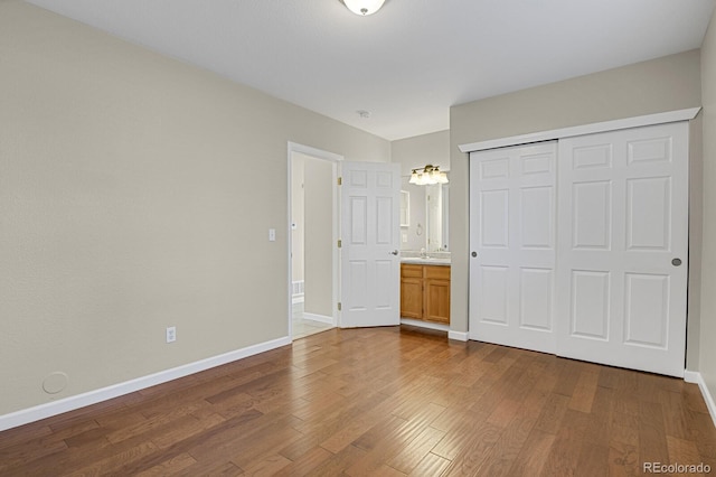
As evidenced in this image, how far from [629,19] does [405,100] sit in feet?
6.34

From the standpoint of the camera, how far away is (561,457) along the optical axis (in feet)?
6.23

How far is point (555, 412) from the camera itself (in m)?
2.38

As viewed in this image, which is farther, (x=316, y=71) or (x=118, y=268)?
(x=316, y=71)

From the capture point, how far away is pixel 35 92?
2279mm

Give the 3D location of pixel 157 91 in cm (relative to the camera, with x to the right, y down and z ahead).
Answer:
(-158, -116, 286)

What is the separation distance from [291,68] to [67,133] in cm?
172

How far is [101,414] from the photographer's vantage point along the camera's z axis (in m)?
2.37

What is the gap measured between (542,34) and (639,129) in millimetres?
1254

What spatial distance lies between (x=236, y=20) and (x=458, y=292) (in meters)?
3.27

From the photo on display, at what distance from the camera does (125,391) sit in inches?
105

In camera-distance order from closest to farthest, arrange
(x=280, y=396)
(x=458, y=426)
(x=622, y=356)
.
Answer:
(x=458, y=426), (x=280, y=396), (x=622, y=356)

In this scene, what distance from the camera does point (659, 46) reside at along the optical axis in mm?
2773

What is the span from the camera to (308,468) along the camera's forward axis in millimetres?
1805

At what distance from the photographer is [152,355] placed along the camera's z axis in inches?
111

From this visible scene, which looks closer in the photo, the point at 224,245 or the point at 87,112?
the point at 87,112

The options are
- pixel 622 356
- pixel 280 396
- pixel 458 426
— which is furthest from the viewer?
pixel 622 356

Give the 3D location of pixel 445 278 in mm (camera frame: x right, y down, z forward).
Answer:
(1040, 470, 4312)

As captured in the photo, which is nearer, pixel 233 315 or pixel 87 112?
pixel 87 112

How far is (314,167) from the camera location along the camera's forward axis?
194 inches

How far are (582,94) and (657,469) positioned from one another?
2.90 meters

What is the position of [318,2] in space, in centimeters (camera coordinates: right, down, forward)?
(-25, -146, 226)

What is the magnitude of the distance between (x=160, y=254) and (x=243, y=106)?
158 cm
